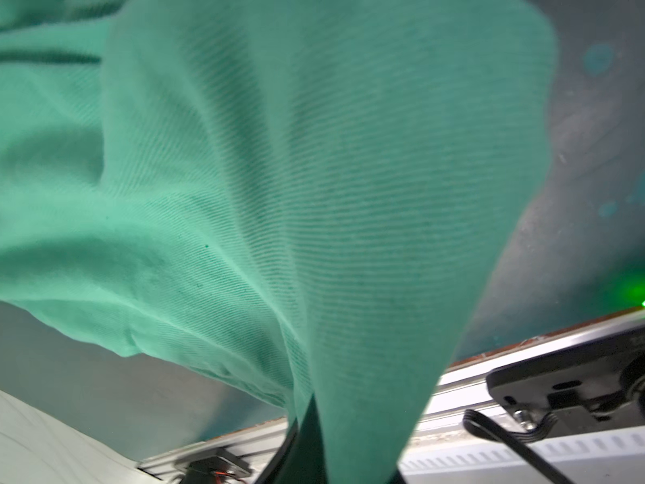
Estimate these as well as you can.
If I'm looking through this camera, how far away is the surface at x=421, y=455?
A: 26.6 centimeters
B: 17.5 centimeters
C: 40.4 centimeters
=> A
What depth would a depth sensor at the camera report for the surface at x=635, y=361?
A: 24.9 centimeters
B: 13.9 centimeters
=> B
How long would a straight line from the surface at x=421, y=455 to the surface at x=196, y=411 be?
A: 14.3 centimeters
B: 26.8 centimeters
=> B
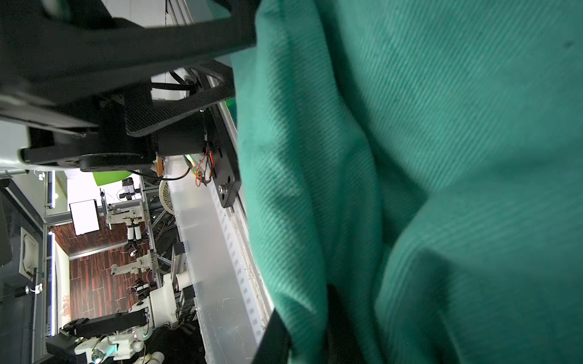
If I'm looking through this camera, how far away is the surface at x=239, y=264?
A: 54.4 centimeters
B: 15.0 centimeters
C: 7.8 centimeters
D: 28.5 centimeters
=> D
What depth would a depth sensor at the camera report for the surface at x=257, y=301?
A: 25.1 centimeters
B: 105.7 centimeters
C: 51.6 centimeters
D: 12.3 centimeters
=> A
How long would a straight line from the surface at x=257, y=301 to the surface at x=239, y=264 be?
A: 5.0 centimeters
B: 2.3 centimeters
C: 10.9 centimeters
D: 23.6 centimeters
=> A
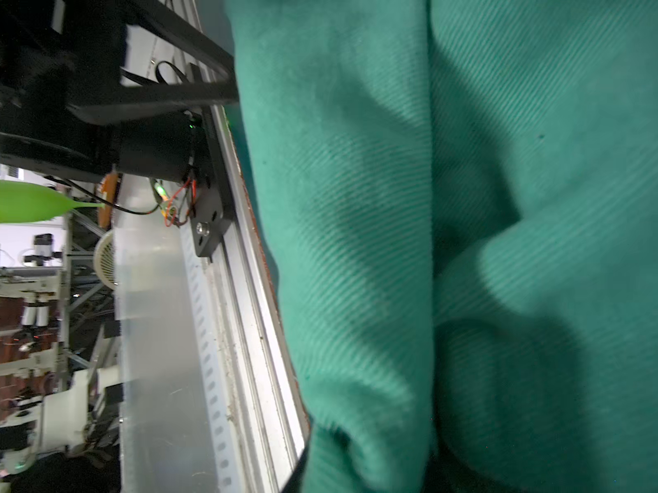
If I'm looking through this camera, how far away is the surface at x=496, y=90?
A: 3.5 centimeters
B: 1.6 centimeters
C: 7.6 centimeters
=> C
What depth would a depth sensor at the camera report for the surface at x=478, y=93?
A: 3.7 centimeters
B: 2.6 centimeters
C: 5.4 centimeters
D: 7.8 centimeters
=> D
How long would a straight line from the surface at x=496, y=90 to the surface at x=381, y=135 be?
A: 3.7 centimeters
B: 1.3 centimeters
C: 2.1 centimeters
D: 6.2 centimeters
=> A
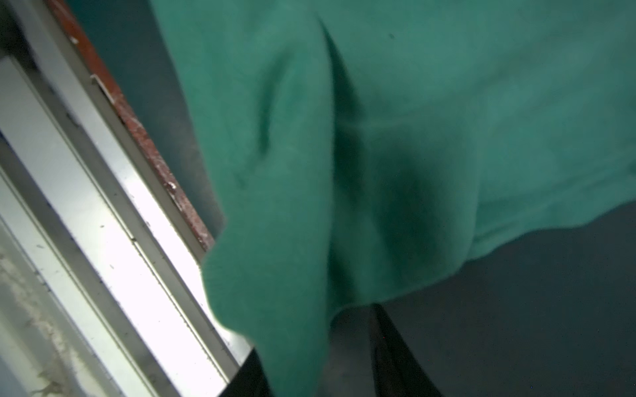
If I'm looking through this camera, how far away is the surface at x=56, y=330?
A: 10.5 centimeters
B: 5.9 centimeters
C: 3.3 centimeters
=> A
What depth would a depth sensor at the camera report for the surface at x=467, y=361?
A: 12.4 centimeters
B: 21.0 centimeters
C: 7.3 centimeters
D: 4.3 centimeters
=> A
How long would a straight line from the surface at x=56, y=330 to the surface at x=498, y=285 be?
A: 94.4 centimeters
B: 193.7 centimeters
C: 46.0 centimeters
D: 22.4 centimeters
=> D
